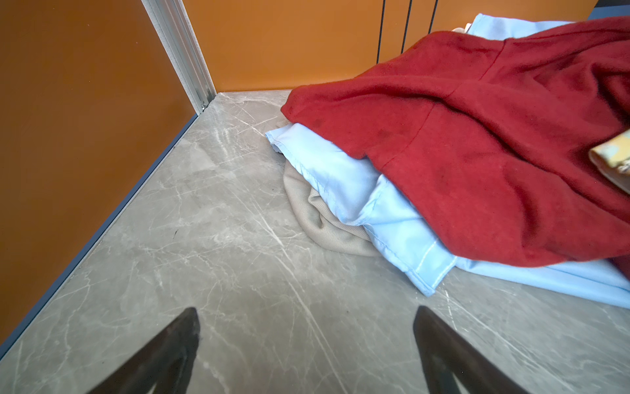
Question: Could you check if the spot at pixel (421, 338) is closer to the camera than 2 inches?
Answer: no

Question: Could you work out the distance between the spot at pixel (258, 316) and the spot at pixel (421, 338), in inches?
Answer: around 4 inches

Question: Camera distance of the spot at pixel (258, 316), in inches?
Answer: around 6 inches

